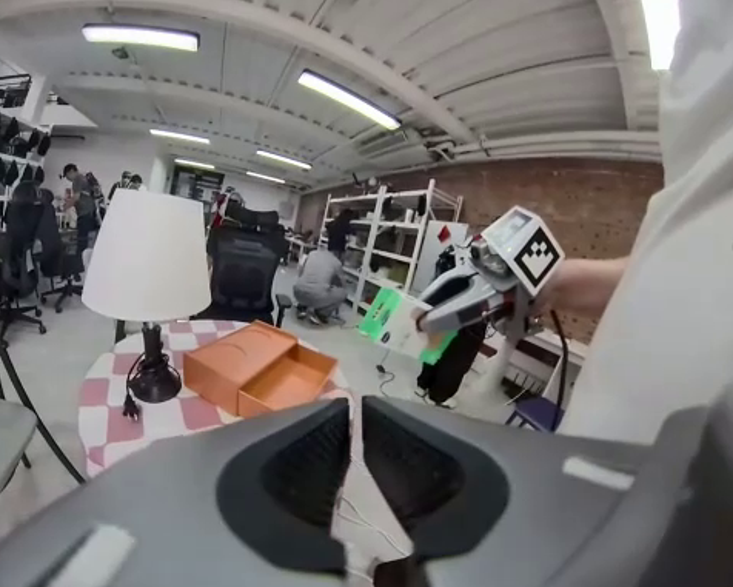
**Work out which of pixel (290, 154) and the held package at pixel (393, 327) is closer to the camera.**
the held package at pixel (393, 327)

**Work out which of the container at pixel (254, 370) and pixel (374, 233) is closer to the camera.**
the container at pixel (254, 370)

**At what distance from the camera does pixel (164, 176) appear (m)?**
3.722 meters

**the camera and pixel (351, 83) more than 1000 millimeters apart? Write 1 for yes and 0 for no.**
1

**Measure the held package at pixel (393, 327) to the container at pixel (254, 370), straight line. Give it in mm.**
297 millimeters

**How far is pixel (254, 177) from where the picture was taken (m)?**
4.586 meters

